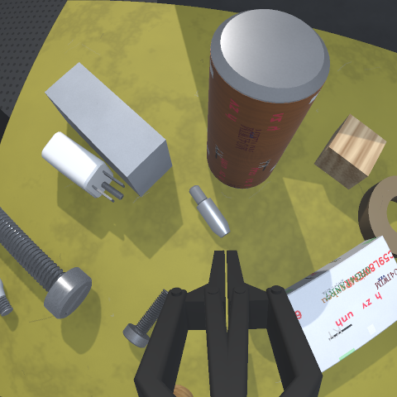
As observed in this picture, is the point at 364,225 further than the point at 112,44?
No

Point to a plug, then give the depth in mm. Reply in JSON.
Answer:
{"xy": [210, 212], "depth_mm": 236}

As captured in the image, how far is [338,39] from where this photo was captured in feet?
0.95

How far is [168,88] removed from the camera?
0.28m

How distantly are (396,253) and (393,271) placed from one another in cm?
2.2

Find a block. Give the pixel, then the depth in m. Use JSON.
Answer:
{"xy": [111, 128], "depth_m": 0.213}

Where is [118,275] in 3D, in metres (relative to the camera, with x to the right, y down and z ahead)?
(-0.059, 0.056, 0.238)

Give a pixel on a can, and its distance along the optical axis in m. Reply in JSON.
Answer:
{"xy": [260, 92], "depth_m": 0.126}

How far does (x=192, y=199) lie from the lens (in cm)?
25.1

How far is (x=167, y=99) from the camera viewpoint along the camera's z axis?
0.27 meters

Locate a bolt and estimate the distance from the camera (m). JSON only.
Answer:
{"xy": [145, 323], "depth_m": 0.217}

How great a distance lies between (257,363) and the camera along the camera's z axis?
0.22 m

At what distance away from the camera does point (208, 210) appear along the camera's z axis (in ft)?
0.78

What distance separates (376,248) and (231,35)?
6.69 inches

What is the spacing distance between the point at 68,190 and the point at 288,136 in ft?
0.57

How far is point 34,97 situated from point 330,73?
0.899ft

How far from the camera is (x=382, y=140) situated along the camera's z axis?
22.4 centimetres

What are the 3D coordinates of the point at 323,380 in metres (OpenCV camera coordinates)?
(0.091, 0.138, 0.215)

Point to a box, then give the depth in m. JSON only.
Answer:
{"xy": [350, 301], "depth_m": 0.200}

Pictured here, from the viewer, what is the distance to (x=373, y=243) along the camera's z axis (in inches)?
8.25

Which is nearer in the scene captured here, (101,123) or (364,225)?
(101,123)
